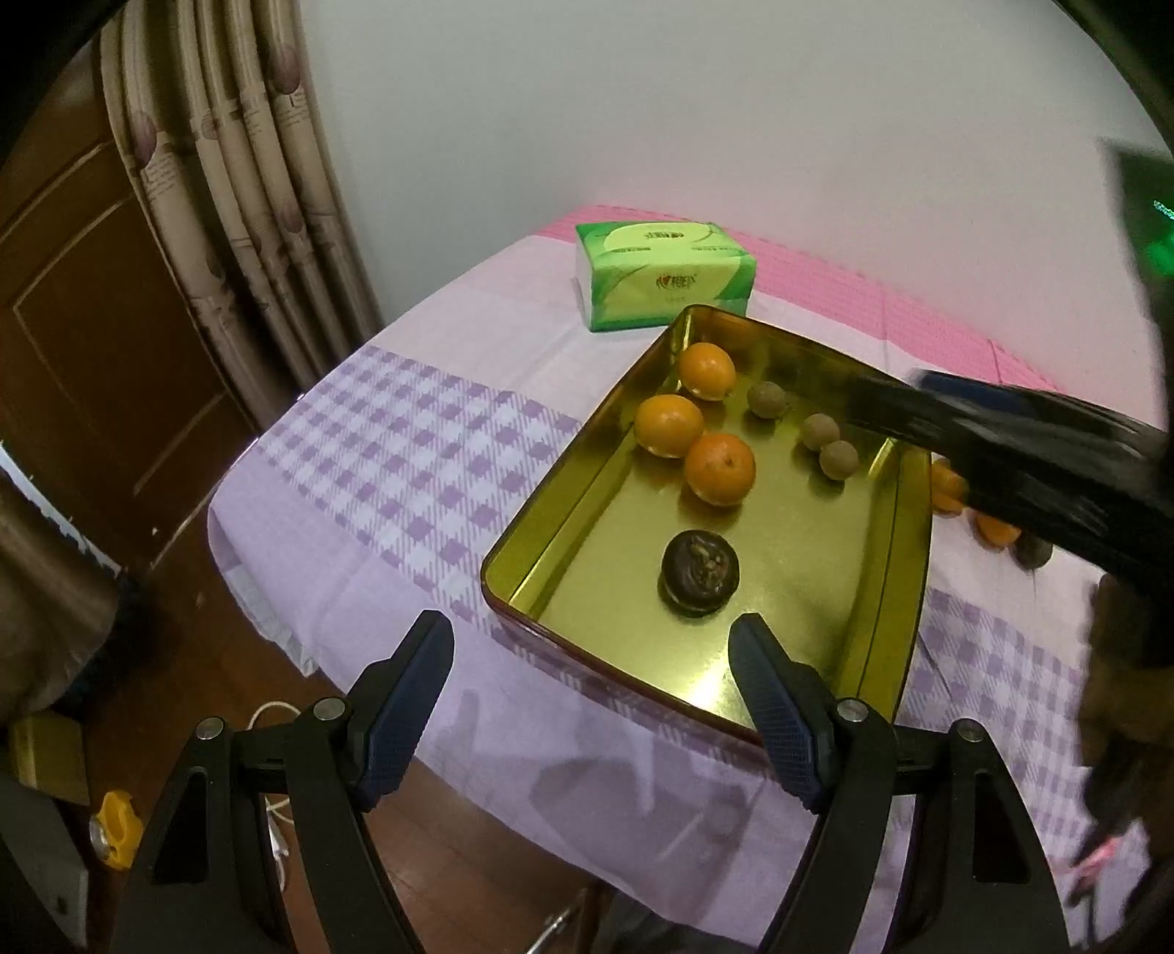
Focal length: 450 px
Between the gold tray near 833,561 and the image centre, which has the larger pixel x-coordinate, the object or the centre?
The object
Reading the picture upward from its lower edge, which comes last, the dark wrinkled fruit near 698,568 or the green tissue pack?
The green tissue pack
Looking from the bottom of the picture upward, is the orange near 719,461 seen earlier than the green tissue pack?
Yes
